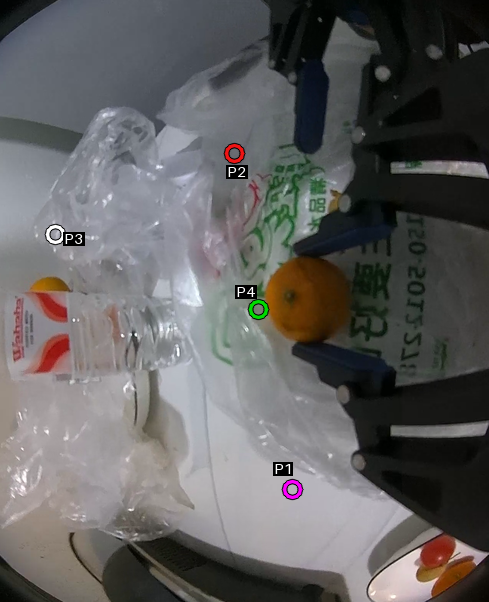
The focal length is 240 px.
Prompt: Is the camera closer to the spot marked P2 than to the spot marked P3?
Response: nope

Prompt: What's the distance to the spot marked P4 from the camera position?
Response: approx. 13.5 centimeters

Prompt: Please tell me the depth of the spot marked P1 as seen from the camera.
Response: approx. 13.2 centimeters

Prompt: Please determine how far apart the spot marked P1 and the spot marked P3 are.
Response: approx. 24.5 centimeters

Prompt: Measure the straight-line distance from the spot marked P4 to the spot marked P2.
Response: approx. 12.2 centimeters

